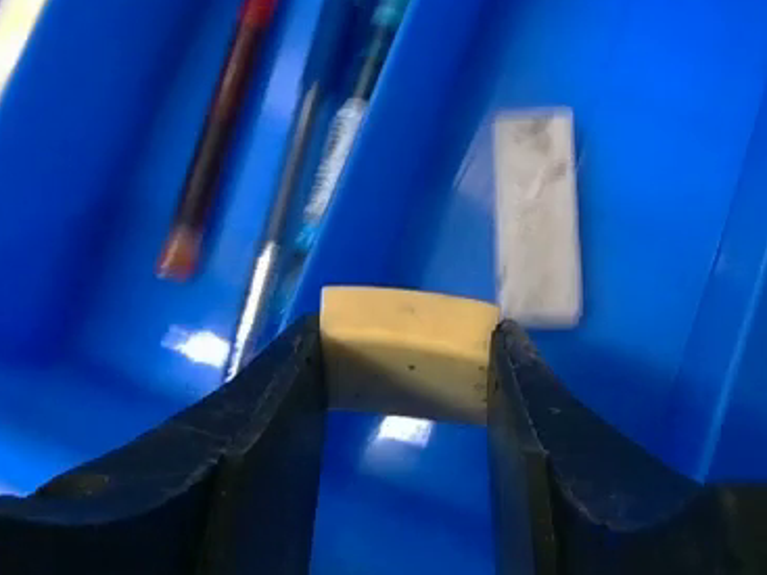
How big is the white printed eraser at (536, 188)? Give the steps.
True size: about 5.5 cm
Edge pixels: (534, 111), (541, 327)
Size in the image = sqrt((541 - 534)^2 + (327 - 111)^2) = 216 px
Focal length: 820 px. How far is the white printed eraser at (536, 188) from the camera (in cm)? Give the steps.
Distance from the camera = focal length * true size / size in the image = 820 * 5.5 / 216 = 20.9 cm
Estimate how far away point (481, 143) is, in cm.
22.4
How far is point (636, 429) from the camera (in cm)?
20.3
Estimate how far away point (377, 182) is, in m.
0.189
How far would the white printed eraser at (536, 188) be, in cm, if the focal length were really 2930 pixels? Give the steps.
Distance from the camera = focal length * true size / size in the image = 2930 * 5.5 / 216 = 74.6 cm
